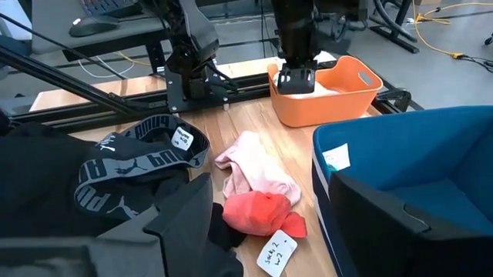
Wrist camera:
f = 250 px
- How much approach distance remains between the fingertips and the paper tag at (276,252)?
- 143 mm
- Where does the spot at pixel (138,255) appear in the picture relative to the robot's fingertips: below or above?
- below
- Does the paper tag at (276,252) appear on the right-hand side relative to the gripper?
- yes
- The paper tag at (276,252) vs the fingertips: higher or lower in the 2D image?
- lower
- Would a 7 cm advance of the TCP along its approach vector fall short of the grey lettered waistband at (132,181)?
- yes
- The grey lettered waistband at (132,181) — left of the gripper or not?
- yes
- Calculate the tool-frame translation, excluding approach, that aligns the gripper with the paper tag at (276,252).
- right 22 mm, then down 185 mm
